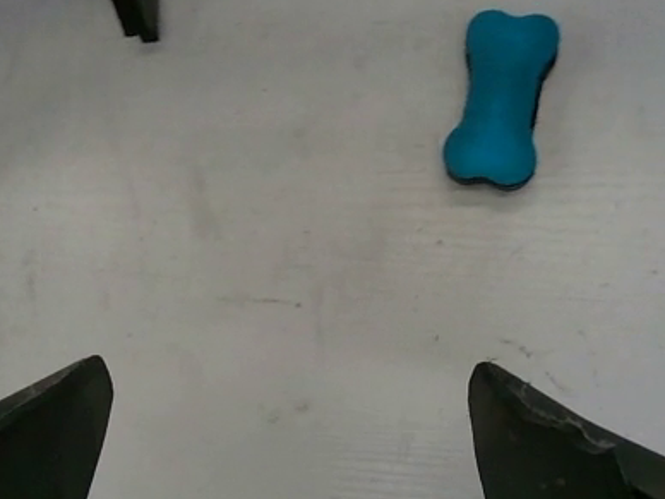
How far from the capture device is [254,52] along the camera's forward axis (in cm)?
33.4

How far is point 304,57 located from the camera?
32.8cm

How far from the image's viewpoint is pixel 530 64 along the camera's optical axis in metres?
0.285

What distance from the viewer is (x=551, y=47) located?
0.285 meters

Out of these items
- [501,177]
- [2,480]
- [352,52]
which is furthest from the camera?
[352,52]

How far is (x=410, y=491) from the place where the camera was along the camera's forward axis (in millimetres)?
304

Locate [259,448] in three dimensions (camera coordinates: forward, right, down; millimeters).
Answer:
(321, -36, 97)

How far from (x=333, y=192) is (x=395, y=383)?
0.308 feet

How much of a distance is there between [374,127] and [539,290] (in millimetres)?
106

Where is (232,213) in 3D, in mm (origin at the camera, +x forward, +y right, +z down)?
(331, -49, -17)

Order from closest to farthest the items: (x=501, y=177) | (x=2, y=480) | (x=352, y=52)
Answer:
(x=2, y=480)
(x=501, y=177)
(x=352, y=52)

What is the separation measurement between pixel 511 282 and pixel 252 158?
0.445 feet

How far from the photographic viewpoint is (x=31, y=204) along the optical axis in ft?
1.165

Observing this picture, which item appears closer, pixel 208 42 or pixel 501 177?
pixel 501 177

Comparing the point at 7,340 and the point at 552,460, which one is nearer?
the point at 552,460

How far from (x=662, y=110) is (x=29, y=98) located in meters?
0.310

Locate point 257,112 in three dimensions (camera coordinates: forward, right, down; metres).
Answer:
(0.332, -0.036, -0.066)

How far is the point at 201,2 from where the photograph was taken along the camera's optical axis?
341 millimetres

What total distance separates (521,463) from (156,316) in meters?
0.255

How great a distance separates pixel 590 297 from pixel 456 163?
83 millimetres

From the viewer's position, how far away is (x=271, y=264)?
12.80 inches

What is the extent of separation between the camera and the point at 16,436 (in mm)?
102

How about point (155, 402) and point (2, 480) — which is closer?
point (2, 480)
